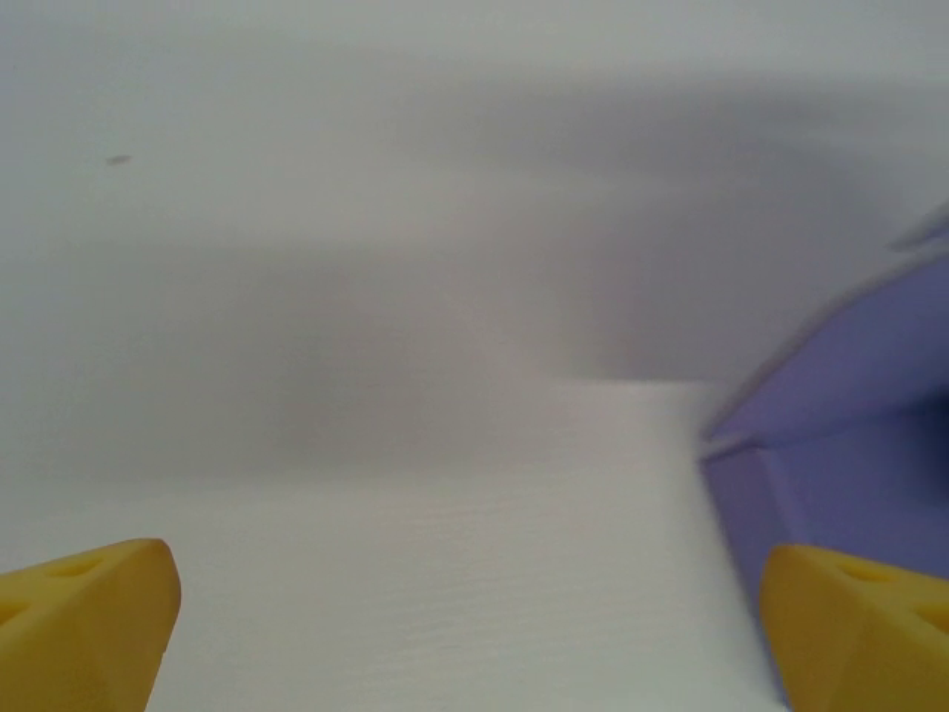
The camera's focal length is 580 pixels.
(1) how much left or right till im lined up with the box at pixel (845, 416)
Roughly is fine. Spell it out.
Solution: fifteen centimetres to the right
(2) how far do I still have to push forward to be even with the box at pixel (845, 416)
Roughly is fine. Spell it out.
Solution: fourteen centimetres
